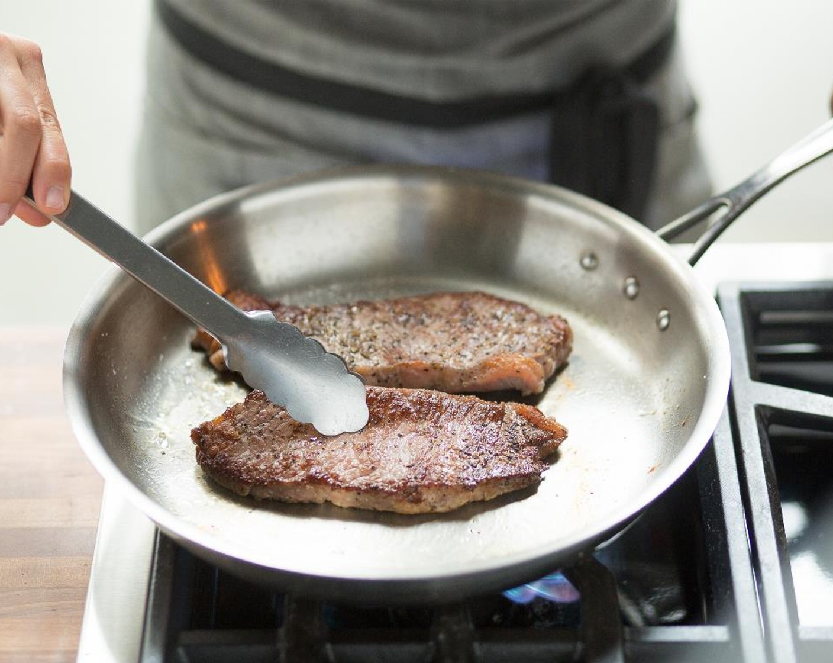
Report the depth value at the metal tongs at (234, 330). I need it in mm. Somewhere near 670 millimeters.
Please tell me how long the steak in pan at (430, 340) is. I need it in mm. About 191 millimeters, I think.
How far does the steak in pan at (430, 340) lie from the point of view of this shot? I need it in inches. That's 29.1 inches.
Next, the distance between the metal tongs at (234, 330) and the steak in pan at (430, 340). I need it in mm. I get 115 millimeters.
